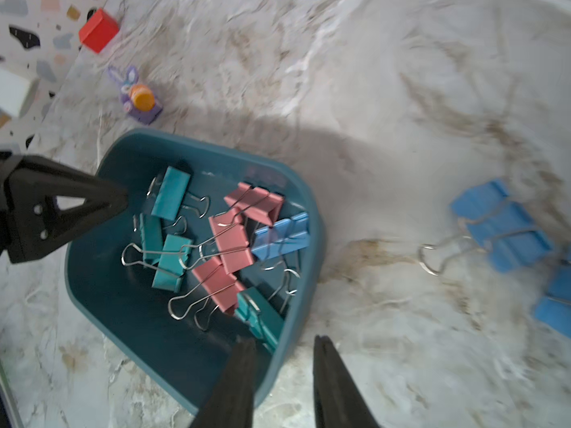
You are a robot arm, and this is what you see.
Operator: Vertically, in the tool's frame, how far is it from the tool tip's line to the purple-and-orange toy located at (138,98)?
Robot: I'd say 3.9 centimetres up.
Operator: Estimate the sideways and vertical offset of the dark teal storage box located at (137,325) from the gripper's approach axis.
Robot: Shift 13.4 centimetres to the left and 11.8 centimetres down.
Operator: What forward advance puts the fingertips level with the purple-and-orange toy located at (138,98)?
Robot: 28.1 centimetres.
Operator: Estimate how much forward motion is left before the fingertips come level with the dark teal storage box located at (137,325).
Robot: 10.6 centimetres or so.
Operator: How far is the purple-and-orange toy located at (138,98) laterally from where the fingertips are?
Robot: Something like 18.0 centimetres to the left.
